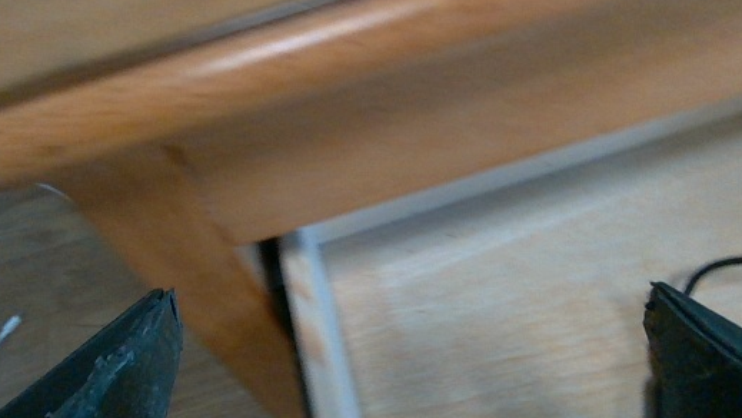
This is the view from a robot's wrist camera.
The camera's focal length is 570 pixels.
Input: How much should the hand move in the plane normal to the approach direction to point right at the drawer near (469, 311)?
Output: Move 59mm to the right and 142mm down.
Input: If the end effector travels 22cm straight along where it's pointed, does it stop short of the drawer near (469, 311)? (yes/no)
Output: no
